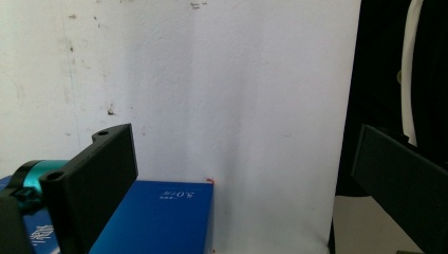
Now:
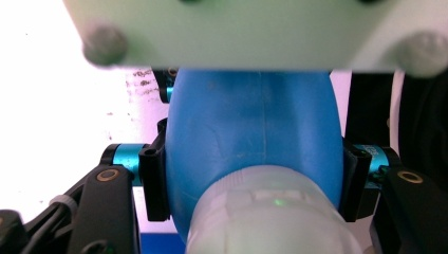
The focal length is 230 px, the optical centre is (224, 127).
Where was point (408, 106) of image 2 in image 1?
[425, 45]
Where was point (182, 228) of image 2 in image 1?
out of view
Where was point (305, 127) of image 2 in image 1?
out of view
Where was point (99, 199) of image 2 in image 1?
on the gripper
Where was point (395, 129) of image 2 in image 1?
[409, 79]
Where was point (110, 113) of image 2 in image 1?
[73, 16]
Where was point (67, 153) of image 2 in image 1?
[16, 68]
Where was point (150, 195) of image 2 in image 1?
moved
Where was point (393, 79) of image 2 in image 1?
[408, 17]
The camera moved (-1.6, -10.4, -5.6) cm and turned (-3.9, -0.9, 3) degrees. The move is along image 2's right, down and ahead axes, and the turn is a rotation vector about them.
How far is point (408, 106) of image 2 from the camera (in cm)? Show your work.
Match in image 1: (425, 45)
Lens distortion: small
With the camera's turn undone = (425, 45) rotated by (3.9, 0.9, -3) degrees = (432, 14)
Parallax in y = 14 - 106 = -92 px
Pixels from centre = 14 - 127 = -113 px
Depth = (focal length × move down - pixels from centre × move ahead) / parallax = (230 × (-10.4) - (-113) × (-5.6)) / (-92) = (-2392 - 632.8) / (-92) = -3024.8 / (-92) = 32.9 cm
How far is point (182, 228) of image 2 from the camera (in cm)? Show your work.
Match in image 1: out of view, so can't triangulate
Depth by eye ≈ 8.2 cm
